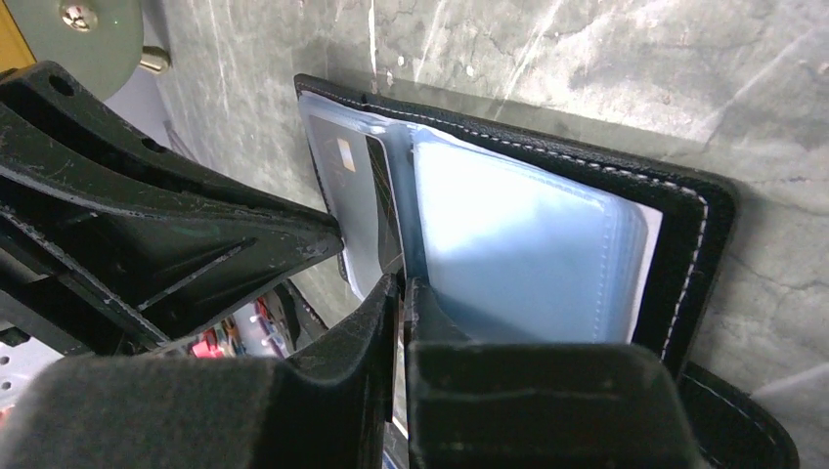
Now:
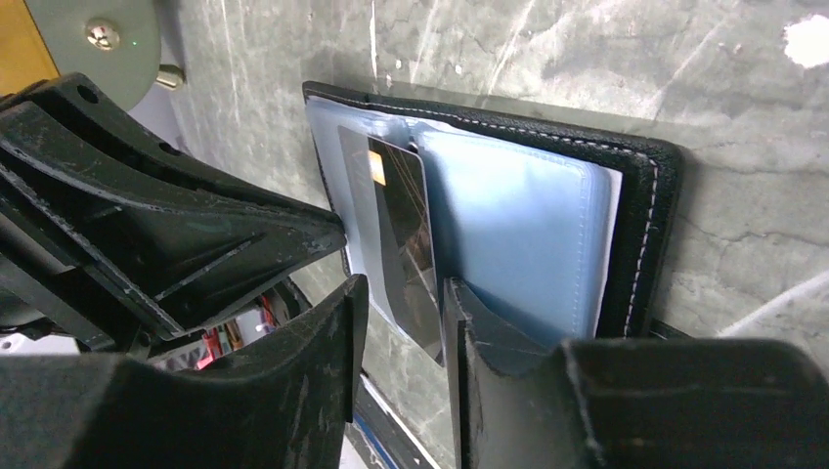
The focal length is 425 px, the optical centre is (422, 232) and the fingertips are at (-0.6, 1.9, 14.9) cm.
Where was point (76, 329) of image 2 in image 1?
[53, 341]
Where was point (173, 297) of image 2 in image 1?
[158, 306]
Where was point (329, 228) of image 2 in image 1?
[326, 232]
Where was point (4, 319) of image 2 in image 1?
out of view
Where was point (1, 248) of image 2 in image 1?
out of view
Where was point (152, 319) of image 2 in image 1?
[136, 329]
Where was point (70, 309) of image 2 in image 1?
[44, 320]
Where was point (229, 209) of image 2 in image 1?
[217, 213]
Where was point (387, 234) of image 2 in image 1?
[386, 241]
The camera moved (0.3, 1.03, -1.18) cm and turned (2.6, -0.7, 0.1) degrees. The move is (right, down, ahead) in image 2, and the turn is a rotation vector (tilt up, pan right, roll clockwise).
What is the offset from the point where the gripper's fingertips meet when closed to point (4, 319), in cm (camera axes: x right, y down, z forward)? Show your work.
Same point in image 1: out of view, so can't triangulate
Depth ~ 16.0 cm
Right of the camera ~ -15.9 cm
Down from the camera ~ 3.3 cm
Offset = (right, down, depth) - fingertips = (-15.9, 3.3, 16.0) - (-0.6, 1.9, 14.9) = (-15.3, 1.4, 1.1) cm
Between the fingers? no
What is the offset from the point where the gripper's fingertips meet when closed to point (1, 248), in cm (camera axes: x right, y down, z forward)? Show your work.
Same point in image 1: out of view, so can't triangulate
Depth ~ 13.6 cm
Right of the camera = (x - centre x) * depth / focal length = (1 - 422) * 13.6 / 425 = -13.5 cm
Down from the camera = (y - centre y) * depth / focal length = (248 - 232) * 13.6 / 425 = 0.5 cm
Offset = (right, down, depth) - fingertips = (-13.5, 0.5, 13.6) - (-0.6, 1.9, 14.9) = (-12.9, -1.4, -1.3) cm
Between the fingers? no
